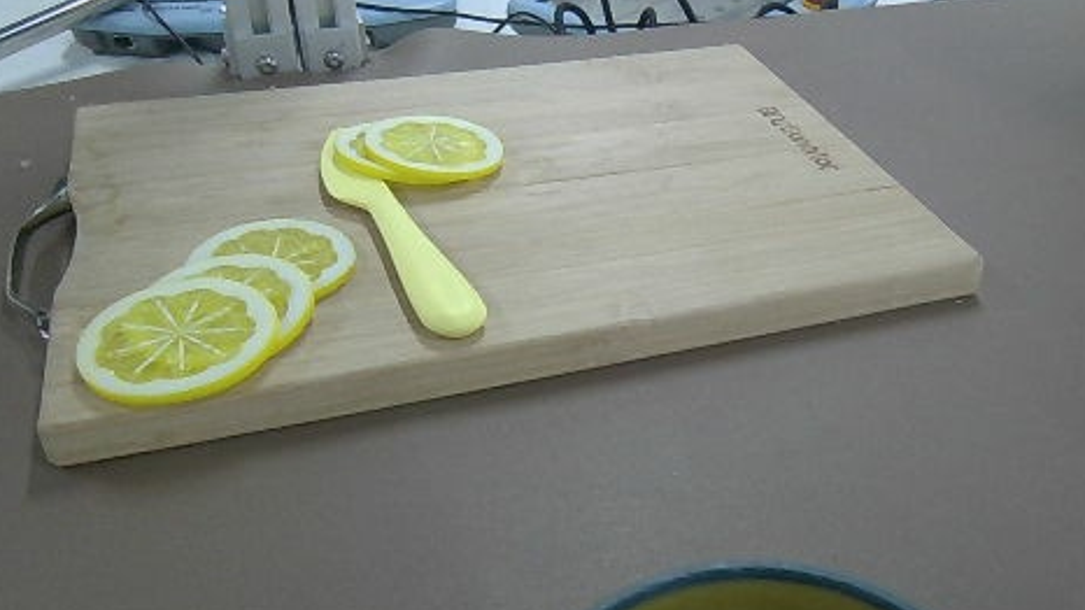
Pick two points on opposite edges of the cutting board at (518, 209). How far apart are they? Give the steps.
Physical span ~ 32.2 cm
Edges: (59, 289), (858, 151)
Span in the image = sqrt((858 - 59)**2 + (289 - 151)**2) = 811 px
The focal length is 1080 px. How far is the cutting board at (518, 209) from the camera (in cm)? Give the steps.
Depth = focal length * physical span / span in the image = 1080 * 32.2 / 811 = 42.9 cm
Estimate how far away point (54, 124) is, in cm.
51.0
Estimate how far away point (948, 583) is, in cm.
30.4
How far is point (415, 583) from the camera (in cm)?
29.5
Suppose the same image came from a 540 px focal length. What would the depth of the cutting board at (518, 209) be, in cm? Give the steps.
Depth = focal length * physical span / span in the image = 540 * 32.2 / 811 = 21.4 cm
